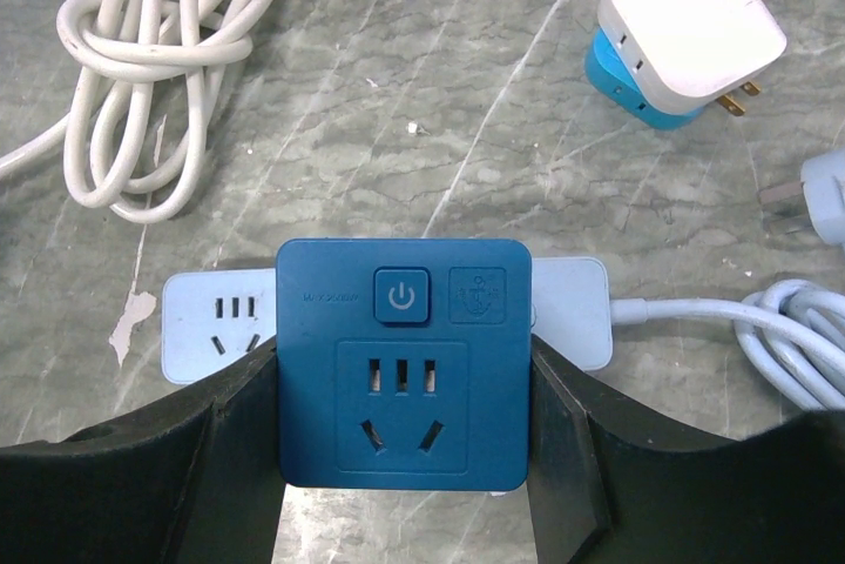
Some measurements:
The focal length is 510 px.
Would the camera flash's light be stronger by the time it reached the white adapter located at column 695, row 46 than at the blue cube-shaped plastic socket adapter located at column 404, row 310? No
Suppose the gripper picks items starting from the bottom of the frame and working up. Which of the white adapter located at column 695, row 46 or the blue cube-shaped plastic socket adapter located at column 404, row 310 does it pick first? The blue cube-shaped plastic socket adapter
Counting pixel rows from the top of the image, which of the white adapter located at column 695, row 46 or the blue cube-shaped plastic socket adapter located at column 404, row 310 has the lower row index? The white adapter
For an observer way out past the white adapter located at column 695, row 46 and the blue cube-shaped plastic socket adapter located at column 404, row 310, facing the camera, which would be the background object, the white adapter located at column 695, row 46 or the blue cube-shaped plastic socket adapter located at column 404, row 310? The blue cube-shaped plastic socket adapter
